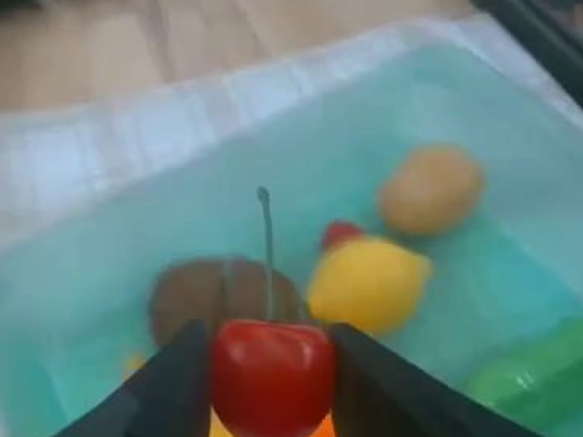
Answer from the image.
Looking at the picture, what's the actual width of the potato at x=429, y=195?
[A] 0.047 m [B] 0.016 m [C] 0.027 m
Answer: [A] 0.047 m
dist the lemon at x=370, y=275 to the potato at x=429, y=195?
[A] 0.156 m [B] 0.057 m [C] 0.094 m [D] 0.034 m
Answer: [B] 0.057 m
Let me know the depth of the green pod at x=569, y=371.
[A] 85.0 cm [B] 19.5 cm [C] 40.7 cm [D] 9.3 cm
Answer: [B] 19.5 cm
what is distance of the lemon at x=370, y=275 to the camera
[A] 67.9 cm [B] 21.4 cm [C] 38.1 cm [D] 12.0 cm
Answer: [B] 21.4 cm
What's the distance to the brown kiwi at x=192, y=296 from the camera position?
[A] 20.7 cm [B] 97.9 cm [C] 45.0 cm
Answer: [A] 20.7 cm
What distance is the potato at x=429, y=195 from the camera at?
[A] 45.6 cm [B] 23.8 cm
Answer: [B] 23.8 cm
